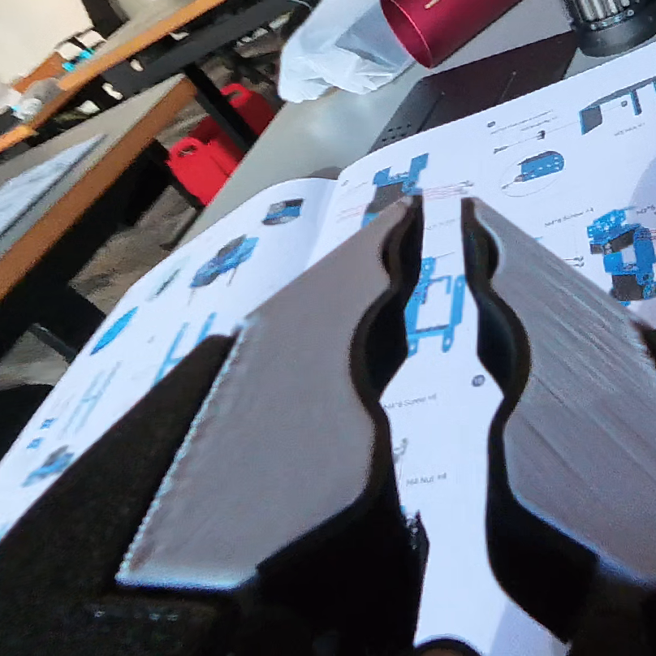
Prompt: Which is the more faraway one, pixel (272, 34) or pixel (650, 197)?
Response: pixel (272, 34)

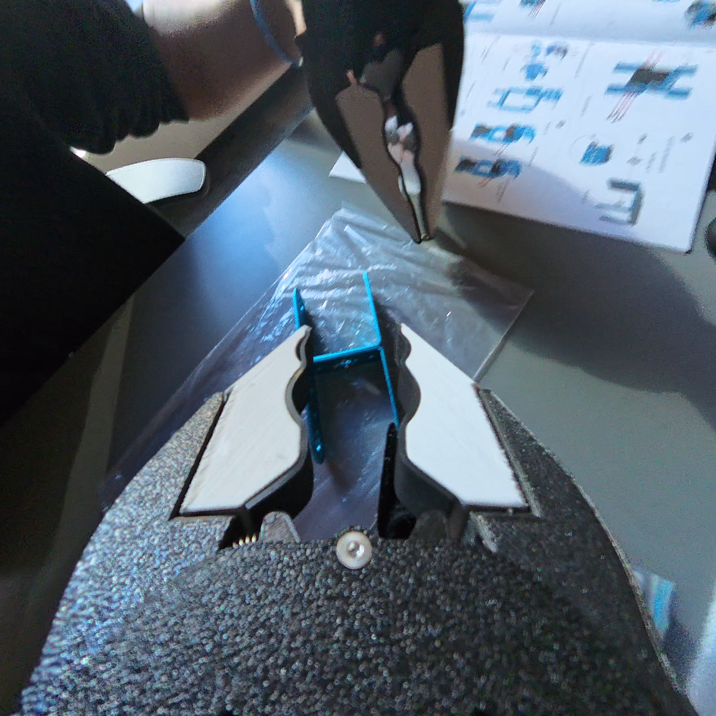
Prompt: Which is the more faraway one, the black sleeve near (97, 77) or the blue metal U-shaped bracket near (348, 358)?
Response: black sleeve

